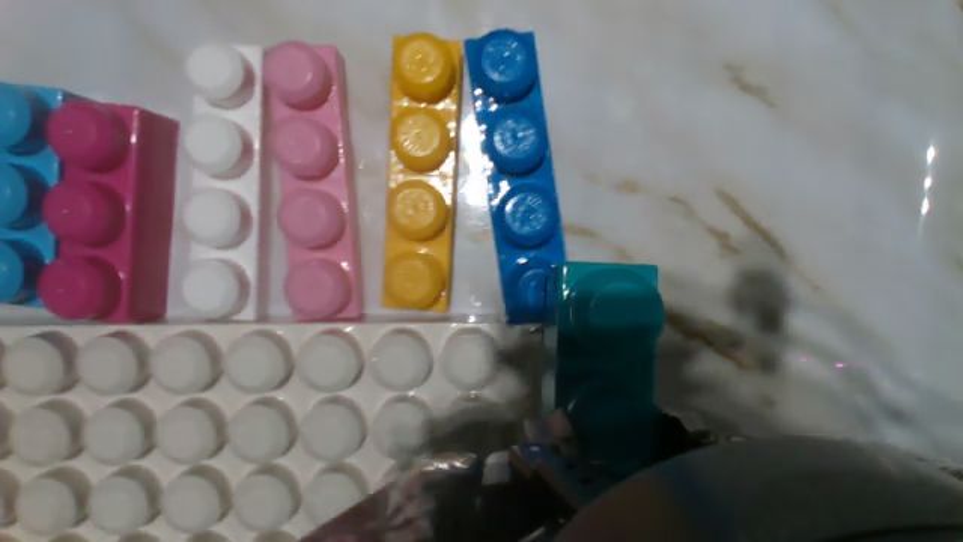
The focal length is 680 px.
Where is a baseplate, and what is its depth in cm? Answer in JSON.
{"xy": [226, 437], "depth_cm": 31.2}
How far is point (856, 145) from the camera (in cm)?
33.8
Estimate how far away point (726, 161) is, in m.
0.337
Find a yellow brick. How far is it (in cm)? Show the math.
Position in the image: (419, 170)
Endpoints: (416, 308), (428, 34)
Apparent size = sqrt((428 - 416)^2 + (308 - 34)^2) = 274 px
Physical size ≈ 11.9 cm
Distance = focal length * physical size / apparent size = 680 * 11.9 / 274 = 29.5 cm
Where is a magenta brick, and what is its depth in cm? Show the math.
Position in the image: (92, 211)
Endpoints: (101, 319), (113, 106)
Apparent size = sqrt((113 - 101)^2 + (319 - 106)^2) = 213 px
Physical size ≈ 9.0 cm
Distance = focal length * physical size / apparent size = 680 * 9.0 / 213 = 28.7 cm
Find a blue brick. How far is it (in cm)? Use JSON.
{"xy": [513, 172], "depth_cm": 29.0}
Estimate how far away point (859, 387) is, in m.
0.344
